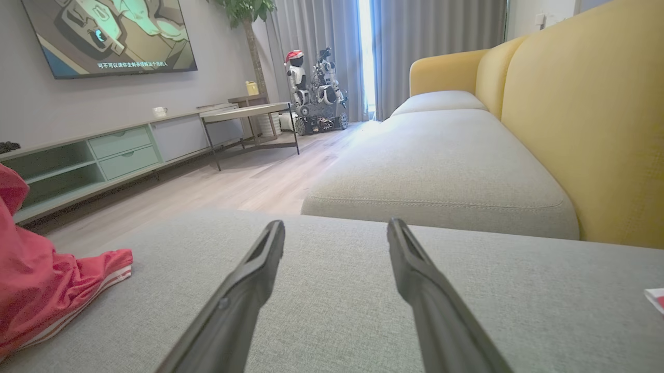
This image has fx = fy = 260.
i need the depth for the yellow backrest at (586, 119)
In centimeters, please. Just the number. 45.7
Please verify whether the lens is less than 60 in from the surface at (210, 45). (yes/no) No
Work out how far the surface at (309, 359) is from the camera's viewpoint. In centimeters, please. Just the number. 19.0
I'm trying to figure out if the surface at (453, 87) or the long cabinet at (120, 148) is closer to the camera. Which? long cabinet at (120, 148)
